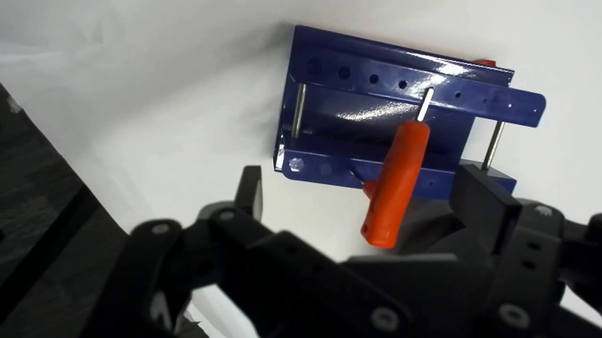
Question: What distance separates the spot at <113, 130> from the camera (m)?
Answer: Estimated at 0.274 m.

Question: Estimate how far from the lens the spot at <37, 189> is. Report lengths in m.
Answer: It's about 1.138 m away.

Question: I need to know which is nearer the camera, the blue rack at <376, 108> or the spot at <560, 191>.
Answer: That's the blue rack at <376, 108>.

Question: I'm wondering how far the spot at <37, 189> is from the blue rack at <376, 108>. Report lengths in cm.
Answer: About 127.6 cm.

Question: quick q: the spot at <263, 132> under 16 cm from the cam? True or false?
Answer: False

